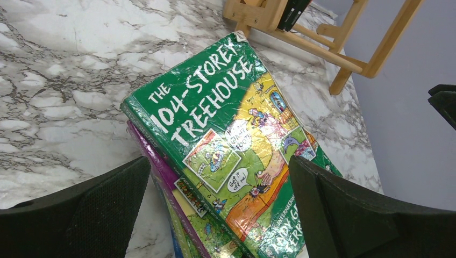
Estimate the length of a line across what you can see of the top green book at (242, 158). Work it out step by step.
True size: about 19.7 cm
Edges: (177, 65), (303, 245)
Apparent size = sqrt((303 - 177)^2 + (245 - 65)^2) = 220 px
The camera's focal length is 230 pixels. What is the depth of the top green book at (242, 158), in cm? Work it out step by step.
Distance = focal length * true size / apparent size = 230 * 19.7 / 220 = 20.6 cm
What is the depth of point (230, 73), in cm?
21.8
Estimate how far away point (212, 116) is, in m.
0.200
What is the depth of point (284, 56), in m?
0.536
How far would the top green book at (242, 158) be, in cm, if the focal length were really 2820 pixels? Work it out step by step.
Distance = focal length * true size / apparent size = 2820 * 19.7 / 220 = 252.5 cm
